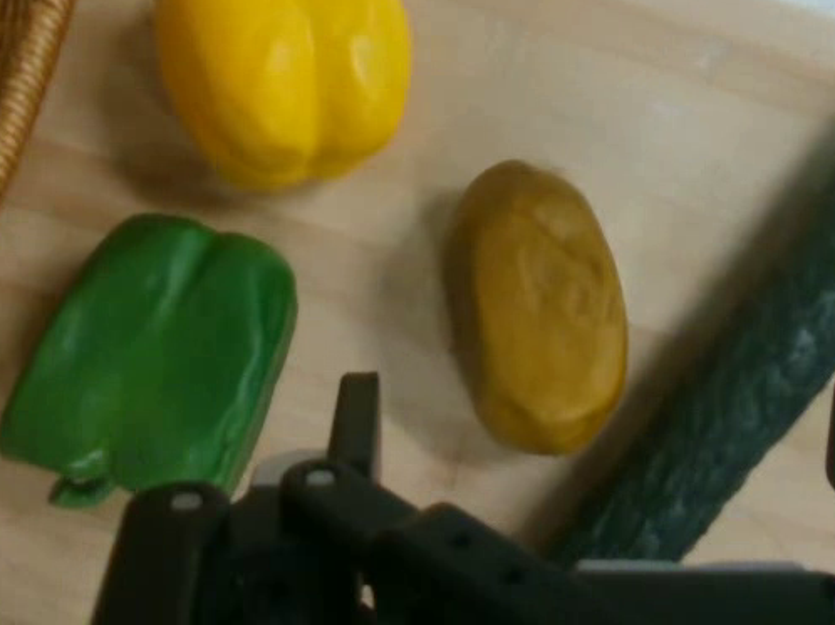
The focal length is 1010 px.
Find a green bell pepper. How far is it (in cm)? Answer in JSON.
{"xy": [146, 389], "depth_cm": 26.5}
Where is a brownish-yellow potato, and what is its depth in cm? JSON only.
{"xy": [534, 285], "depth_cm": 29.6}
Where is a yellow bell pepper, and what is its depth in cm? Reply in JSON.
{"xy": [284, 39], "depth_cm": 28.3}
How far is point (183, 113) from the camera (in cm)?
30.6
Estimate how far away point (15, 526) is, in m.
0.30
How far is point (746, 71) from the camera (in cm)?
37.8
